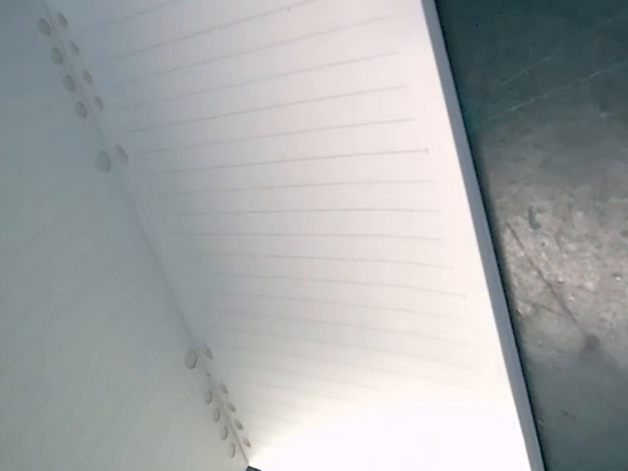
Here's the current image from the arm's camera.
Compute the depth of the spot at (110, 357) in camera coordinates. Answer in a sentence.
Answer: Judging by eye, the spot at (110, 357) is 21.3 cm from the camera.
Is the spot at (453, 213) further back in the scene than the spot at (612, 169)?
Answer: Yep.
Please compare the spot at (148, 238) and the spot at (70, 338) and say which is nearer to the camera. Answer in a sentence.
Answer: Between the spot at (148, 238) and the spot at (70, 338), the one closer to the camera is the spot at (70, 338).
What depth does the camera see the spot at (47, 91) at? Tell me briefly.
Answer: The spot at (47, 91) is at a depth of 20.2 cm.
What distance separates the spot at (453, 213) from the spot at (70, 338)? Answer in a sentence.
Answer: The spot at (453, 213) and the spot at (70, 338) are 12.9 cm apart.
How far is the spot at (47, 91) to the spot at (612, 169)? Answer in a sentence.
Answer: In the real scene, the spot at (47, 91) and the spot at (612, 169) are separated by 17.5 cm, point to point.
